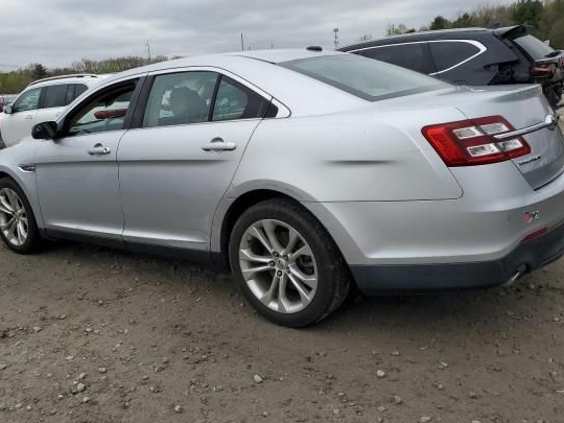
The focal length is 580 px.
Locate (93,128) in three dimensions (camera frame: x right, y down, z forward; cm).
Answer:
(-138, -60, 421)

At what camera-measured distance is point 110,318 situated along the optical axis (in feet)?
11.9

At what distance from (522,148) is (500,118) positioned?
0.58 ft

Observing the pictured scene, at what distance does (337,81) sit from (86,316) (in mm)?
2125

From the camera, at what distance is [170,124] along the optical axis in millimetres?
3650

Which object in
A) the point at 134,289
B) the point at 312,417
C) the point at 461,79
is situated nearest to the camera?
the point at 312,417

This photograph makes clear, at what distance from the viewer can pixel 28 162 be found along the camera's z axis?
464 centimetres

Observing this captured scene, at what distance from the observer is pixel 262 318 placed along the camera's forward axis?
3445mm

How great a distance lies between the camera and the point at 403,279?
2.79 m

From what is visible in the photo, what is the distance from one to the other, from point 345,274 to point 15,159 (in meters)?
3.21

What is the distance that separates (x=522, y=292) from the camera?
11.5ft

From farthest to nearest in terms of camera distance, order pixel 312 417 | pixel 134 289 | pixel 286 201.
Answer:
pixel 134 289, pixel 286 201, pixel 312 417

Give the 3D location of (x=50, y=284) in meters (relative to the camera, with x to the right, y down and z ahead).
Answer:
(-1.71, 0.54, 4.27)

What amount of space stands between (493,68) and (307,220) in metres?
4.30

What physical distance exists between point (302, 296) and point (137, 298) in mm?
1335

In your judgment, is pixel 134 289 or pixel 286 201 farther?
pixel 134 289

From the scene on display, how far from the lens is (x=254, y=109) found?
10.6 ft

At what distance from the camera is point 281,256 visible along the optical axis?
3161 millimetres

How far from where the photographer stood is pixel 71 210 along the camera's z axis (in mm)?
4328

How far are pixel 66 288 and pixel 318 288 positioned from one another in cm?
209

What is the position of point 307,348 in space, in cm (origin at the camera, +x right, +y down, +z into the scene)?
(13, 71, 306)

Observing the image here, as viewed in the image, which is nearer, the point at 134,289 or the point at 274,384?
the point at 274,384

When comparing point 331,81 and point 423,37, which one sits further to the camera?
point 423,37
